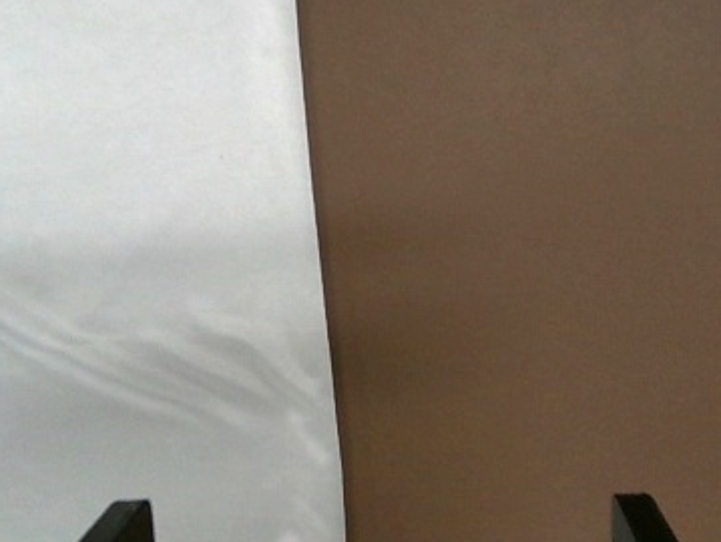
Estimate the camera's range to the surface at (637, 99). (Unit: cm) 52.3 cm
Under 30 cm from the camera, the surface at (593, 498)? No
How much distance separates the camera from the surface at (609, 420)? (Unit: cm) 56.7 cm
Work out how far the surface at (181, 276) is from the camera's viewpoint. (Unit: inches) 22.9 in
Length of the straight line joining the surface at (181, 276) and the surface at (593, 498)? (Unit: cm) 34.8 cm
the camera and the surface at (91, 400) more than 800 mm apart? No
